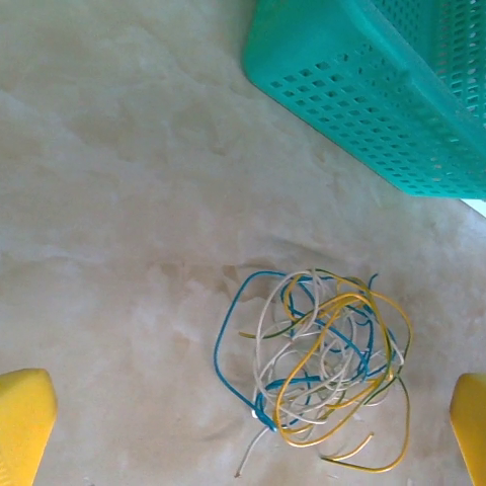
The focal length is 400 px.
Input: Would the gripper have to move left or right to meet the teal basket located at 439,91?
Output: right
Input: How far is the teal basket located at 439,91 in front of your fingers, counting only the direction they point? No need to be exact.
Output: about 12 centimeters
